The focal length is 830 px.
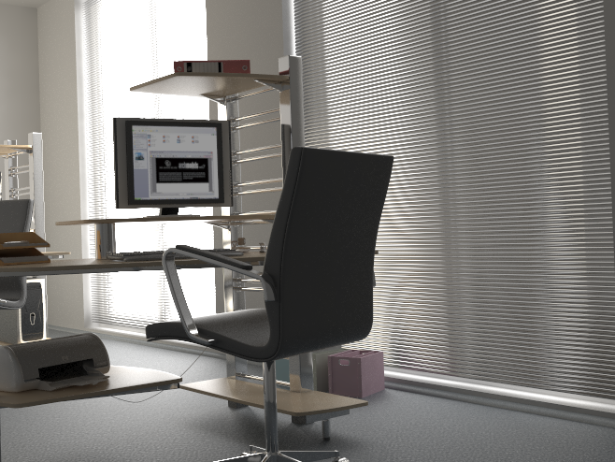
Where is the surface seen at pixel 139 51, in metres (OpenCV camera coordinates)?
(-1.30, -1.39, 6.33)

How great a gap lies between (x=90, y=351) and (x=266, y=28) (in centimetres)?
258

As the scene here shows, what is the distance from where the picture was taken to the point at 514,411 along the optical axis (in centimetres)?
369

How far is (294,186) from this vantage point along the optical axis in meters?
2.26

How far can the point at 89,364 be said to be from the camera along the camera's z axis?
3.17 m

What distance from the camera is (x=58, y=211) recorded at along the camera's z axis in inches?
289

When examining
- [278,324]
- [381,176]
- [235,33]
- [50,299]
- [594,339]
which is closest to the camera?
[278,324]

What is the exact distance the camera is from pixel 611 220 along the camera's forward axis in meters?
3.44

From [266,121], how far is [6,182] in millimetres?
3111

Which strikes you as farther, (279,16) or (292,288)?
(279,16)

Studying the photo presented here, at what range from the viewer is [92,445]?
127 inches

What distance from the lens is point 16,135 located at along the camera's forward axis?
7444mm

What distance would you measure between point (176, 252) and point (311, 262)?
0.41 m

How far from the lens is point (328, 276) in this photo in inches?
97.3

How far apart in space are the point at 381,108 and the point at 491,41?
0.74 m

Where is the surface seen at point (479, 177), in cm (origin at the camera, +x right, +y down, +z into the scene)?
(80, -25, 392)

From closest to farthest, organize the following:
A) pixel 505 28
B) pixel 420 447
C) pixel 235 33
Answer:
pixel 420 447 < pixel 505 28 < pixel 235 33

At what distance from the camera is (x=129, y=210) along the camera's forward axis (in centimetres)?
646

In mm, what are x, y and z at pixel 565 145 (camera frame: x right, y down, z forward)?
(1092, -363, 3586)

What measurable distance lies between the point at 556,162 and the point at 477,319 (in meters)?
0.83

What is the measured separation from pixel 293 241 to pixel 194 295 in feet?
11.8

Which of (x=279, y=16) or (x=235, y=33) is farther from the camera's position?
(x=235, y=33)

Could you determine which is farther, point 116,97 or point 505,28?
point 116,97
